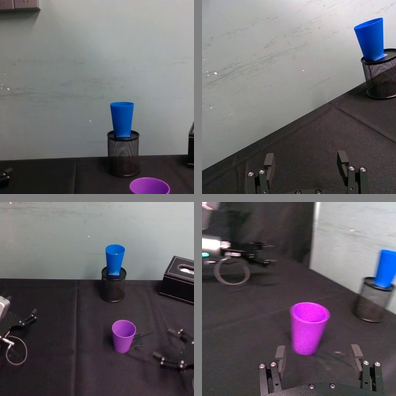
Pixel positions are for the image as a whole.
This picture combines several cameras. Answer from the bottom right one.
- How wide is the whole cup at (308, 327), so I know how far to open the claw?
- 5.7 cm.
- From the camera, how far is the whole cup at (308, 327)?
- 25.0 cm.
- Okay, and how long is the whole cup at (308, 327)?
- 9.7 cm.
